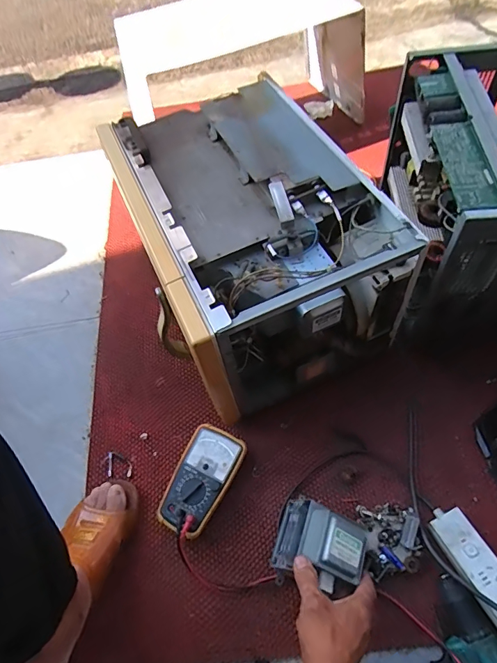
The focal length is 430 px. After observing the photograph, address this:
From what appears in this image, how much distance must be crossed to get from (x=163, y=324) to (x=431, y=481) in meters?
0.490

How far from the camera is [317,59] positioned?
125.3cm

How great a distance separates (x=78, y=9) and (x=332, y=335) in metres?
1.774

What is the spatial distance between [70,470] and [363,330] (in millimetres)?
557

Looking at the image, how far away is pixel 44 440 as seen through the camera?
77.2cm

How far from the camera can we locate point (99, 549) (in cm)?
62.3

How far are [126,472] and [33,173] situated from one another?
3.227ft

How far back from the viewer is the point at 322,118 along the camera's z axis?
118.6 cm

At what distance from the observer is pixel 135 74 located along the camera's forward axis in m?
1.114

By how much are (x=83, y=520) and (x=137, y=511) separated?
0.266 feet

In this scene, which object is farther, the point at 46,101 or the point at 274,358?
the point at 46,101

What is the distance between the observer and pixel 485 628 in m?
0.537

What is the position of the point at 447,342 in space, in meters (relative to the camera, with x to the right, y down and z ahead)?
(0.346, 0.019, 0.744)

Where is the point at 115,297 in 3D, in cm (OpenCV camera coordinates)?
(-28.2, -7.3, 90.7)

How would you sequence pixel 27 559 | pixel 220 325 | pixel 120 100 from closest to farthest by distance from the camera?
pixel 27 559, pixel 220 325, pixel 120 100

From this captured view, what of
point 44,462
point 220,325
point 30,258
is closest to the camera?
point 220,325

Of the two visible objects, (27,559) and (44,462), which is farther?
(44,462)

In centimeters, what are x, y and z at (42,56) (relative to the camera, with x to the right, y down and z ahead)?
(-75.9, -101.4, 157.7)

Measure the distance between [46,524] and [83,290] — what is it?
0.621 m

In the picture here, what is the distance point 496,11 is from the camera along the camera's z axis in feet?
4.905

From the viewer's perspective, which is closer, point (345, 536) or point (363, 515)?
point (345, 536)

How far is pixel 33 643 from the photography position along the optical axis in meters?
0.463

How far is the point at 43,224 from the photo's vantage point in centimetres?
142.0
